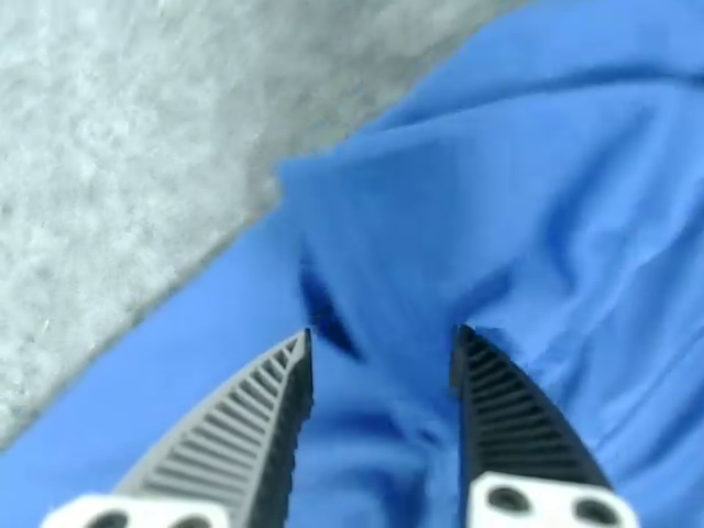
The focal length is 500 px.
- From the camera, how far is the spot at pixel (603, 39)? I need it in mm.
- Around 150 mm.
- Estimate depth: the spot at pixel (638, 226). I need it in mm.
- It's 157 mm away.
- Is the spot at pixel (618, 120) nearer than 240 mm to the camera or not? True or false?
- true
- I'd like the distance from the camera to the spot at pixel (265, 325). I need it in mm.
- The camera is 173 mm from the spot at pixel (265, 325).
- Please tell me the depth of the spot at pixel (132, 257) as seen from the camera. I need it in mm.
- Roughly 173 mm.
